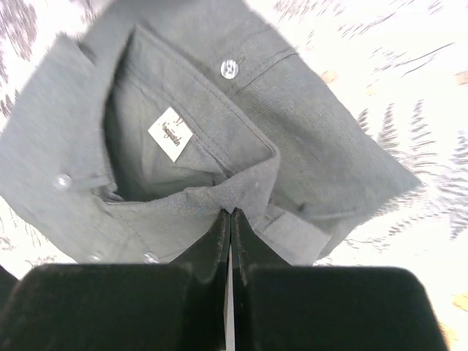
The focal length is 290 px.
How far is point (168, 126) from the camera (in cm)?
19.9
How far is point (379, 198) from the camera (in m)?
0.200
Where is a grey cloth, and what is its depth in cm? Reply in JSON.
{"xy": [83, 137], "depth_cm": 21.3}
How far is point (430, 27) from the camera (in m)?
0.194
